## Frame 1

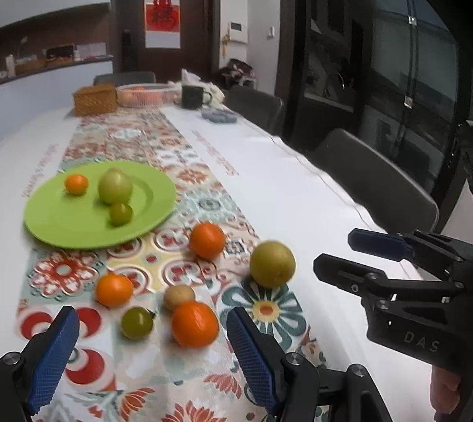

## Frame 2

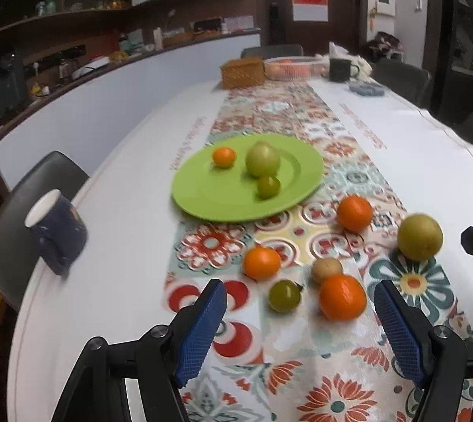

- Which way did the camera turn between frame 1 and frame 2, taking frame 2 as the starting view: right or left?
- right
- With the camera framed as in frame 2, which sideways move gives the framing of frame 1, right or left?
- right
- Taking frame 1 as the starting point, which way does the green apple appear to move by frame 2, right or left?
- right
